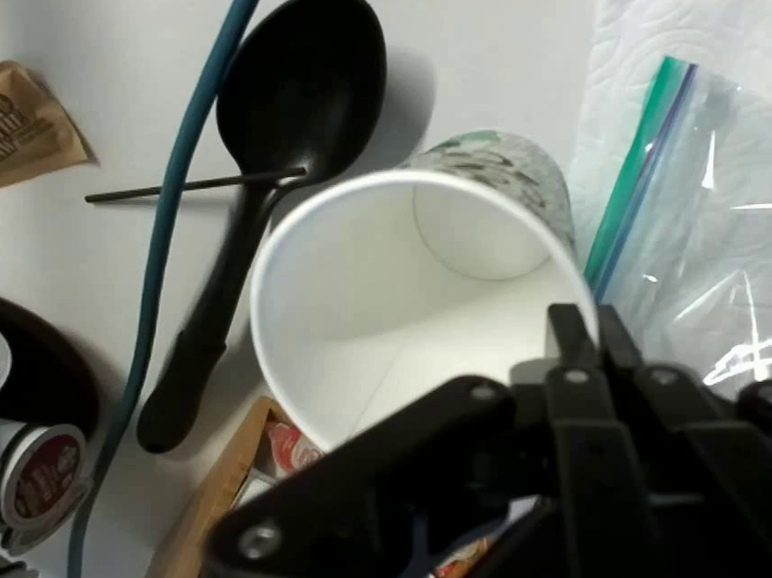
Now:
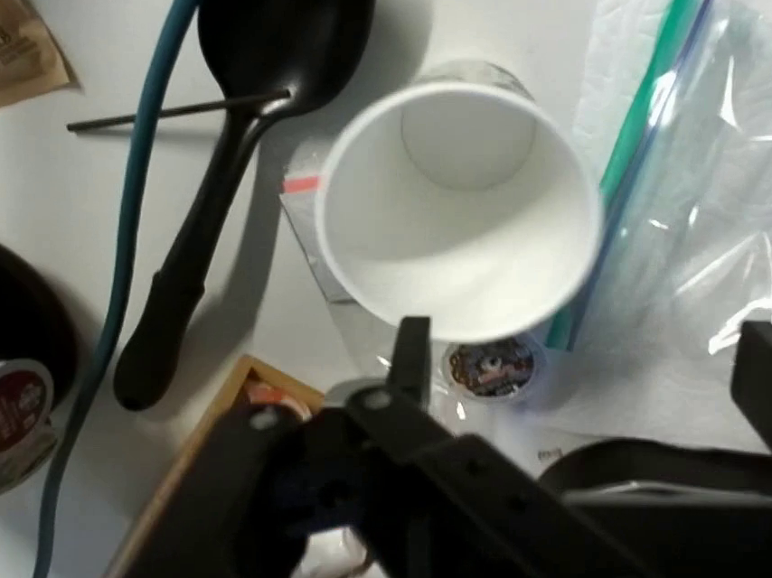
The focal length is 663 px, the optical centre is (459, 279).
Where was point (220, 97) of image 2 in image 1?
[237, 173]
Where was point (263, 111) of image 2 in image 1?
[280, 182]
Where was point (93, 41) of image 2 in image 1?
[110, 122]
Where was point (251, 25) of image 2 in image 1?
[268, 112]
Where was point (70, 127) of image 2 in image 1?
[88, 199]
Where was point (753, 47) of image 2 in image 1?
[730, 112]
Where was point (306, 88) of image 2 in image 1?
[320, 164]
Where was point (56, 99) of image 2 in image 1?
[74, 173]
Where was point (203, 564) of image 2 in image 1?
on the gripper
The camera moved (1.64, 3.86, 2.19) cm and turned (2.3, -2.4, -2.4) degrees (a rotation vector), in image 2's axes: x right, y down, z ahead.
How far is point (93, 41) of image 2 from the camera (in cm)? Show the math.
In image 1: (110, 122)
Lens distortion: small
With the camera's turn undone = (110, 122) rotated by (-2.3, 2.4, 2.4) degrees = (154, 139)
Parallax in y = 139 - 41 = 98 px
Pixels from centre = 139 - 279 = -140 px
Depth = (focal length * move down - pixels from centre * move ahead) / parallax = (663 * 3.86 - (-140) * 2.19) / 98 = (2559.18 - (-306.6)) / 98 = 2865.78 / 98 = 29.2 cm
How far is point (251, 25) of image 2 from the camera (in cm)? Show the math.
In image 1: (268, 112)
Lens distortion: small
With the camera's turn undone = (268, 112) rotated by (-2.3, 2.4, 2.4) degrees = (306, 135)
Parallax in y = 135 - 25 = 110 px
Pixels from centre = 135 - 279 = -144 px
Depth = (focal length * move down - pixels from centre * move ahead) / parallax = (663 * 3.86 - (-144) * 2.19) / 110 = (2559.18 - (-315.36)) / 110 = 2874.54 / 110 = 26.1 cm
